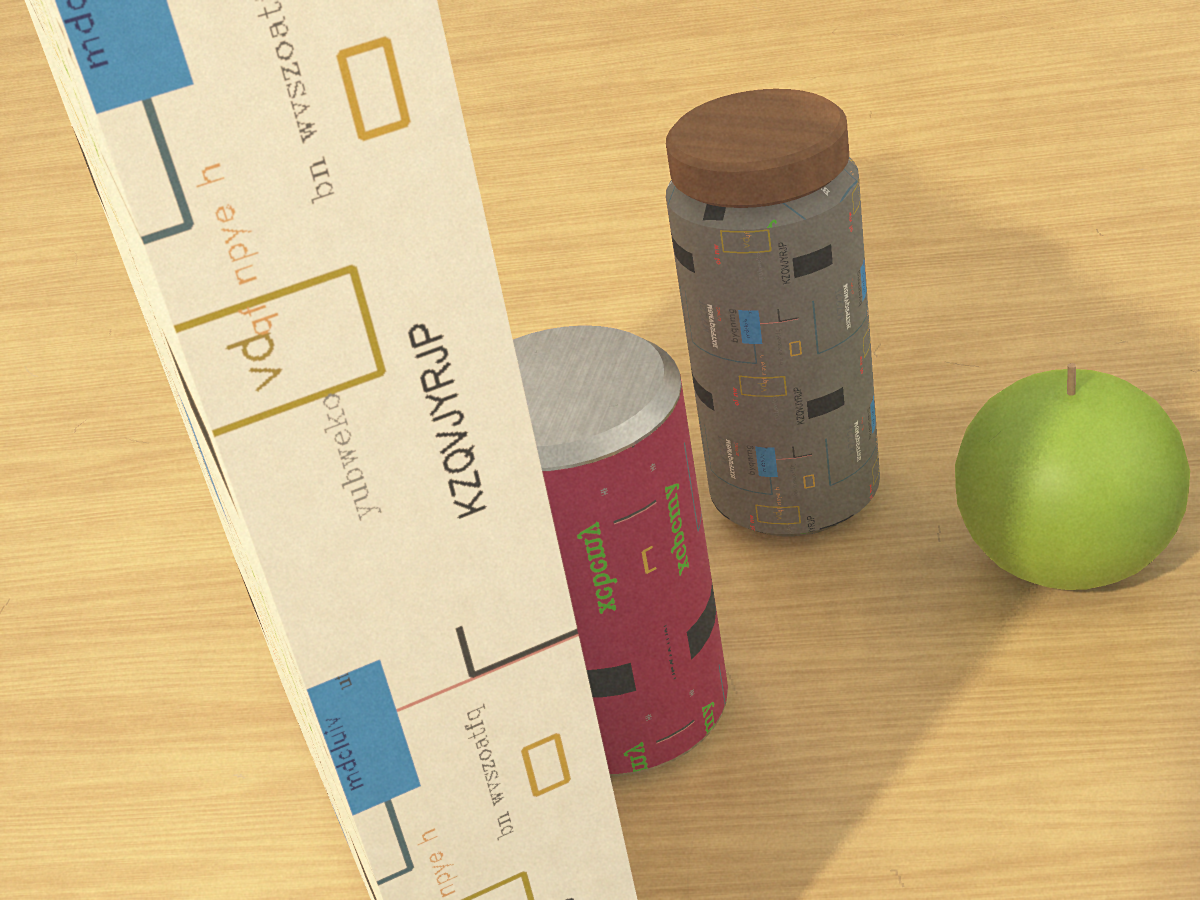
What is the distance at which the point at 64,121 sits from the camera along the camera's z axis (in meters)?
0.992

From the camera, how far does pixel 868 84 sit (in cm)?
84.7

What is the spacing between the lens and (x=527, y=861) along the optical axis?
337mm

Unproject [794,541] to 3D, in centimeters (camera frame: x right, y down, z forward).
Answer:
(6.7, 3.2, 55.0)

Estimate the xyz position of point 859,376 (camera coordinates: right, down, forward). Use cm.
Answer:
(8.5, -2.4, 52.1)

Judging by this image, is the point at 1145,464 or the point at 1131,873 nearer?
the point at 1131,873

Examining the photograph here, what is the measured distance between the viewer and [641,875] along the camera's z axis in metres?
0.443

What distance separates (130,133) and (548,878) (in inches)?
7.38

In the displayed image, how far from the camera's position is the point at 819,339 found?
501mm

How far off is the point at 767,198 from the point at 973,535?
0.413 ft

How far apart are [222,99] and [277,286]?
0.103 ft

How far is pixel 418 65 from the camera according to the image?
24.2cm

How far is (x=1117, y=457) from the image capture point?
18.42 inches

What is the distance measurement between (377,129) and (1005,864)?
0.925 feet

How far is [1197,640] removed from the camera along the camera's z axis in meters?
0.482

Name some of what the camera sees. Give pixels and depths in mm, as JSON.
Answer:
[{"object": "jar", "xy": [775, 308], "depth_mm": 492}]

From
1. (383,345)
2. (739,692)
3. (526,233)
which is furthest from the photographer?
(526,233)

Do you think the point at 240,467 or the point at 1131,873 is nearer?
the point at 240,467
